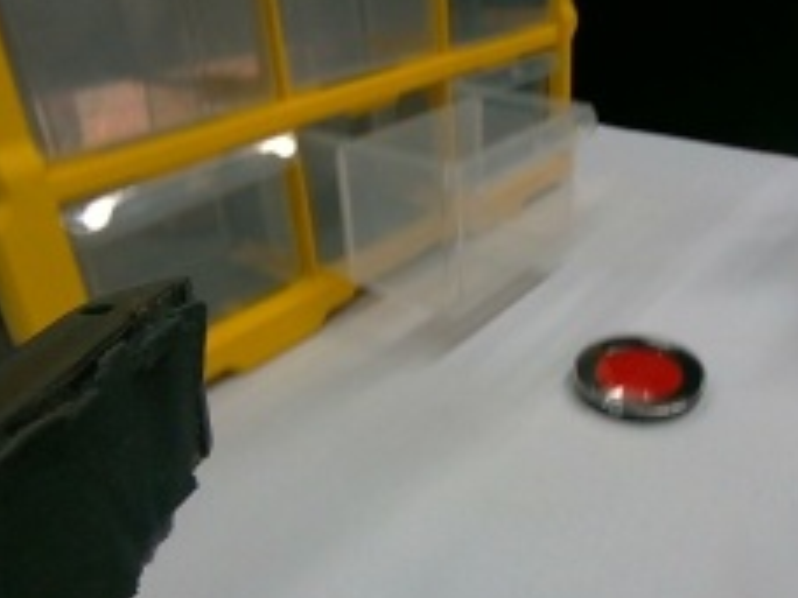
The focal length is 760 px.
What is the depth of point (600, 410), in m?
0.343
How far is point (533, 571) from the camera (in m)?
0.264
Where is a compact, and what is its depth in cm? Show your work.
Position in the image: (638, 379)
Opposite edges: (575, 379), (701, 379)
Span in the image = 701 − 575 = 126 px
Physical span ≈ 5.8 cm
Distance from the camera = focal length × physical span ÷ span in the image = 760 × 5.8 ÷ 126 = 35.0 cm
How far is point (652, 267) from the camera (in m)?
0.468
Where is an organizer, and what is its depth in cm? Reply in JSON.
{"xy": [253, 47], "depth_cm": 34.6}
